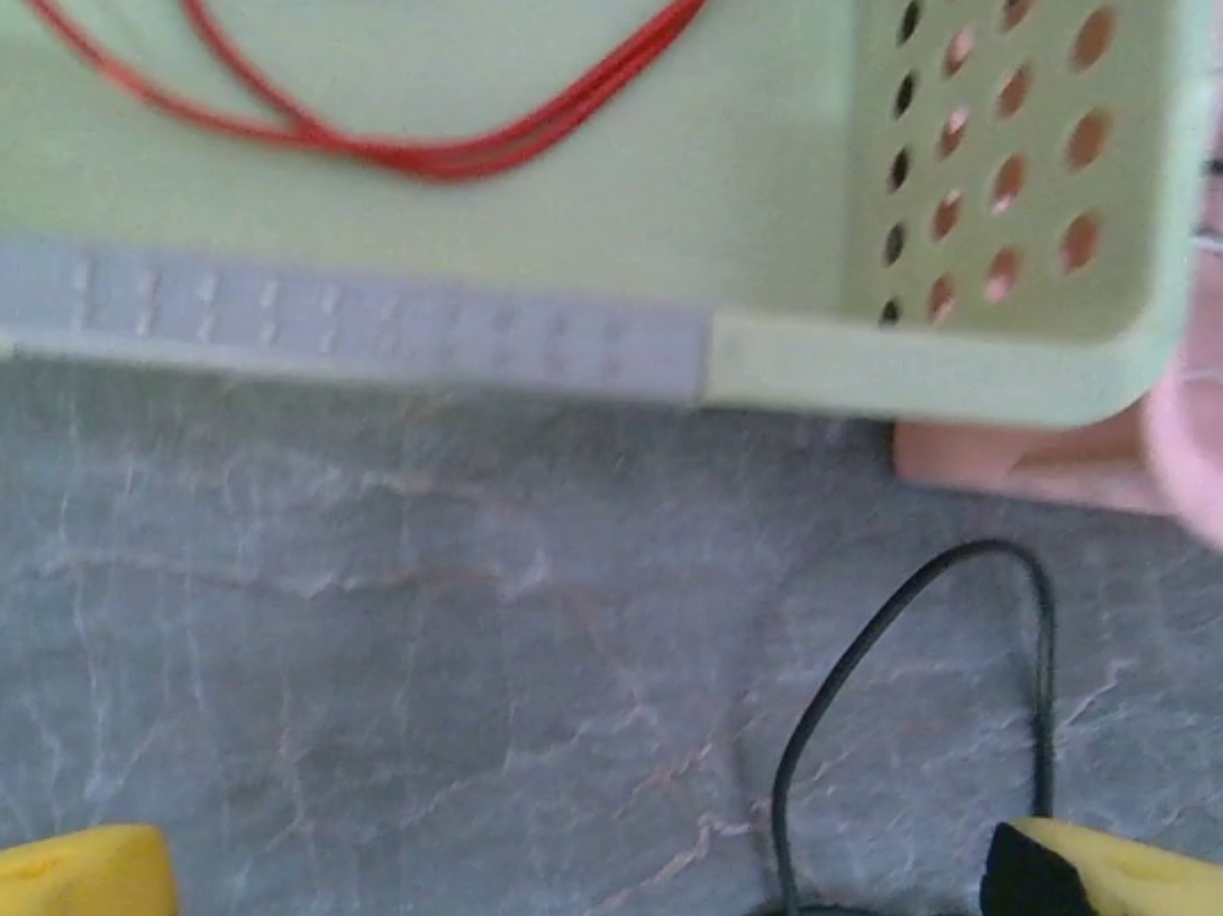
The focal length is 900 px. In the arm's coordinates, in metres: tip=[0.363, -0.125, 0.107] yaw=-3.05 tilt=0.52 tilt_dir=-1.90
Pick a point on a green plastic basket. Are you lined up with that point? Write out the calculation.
Green plastic basket: pixel (910, 203)
Going straight down, the gripper lands at: (473, 717)
Gap right in the image ~ 0.081 m
Gap up in the image ~ 0.098 m
Image right, in the arm's axes = (cos(yaw), sin(yaw)) = (cos(-3.05), sin(-3.05)) = (-0.996, -0.091)
Image up, in the arm's axes = (-sin(yaw), cos(yaw)) = (0.091, -0.996)
Move = gap right * image right + gap up * image up = 0.081 * (-0.996, -0.091) + 0.098 * (0.091, -0.996) = (-0.072, -0.105) m
Goal = tip + move = (0.363, -0.125) + (-0.072, -0.105) = (0.291, -0.230) m
Distance to move = sqrt((-0.072)**2 + (-0.105)**2) = 0.127 m
Lined up (within 0.02 m)? 0.127 >= 0.02, so no
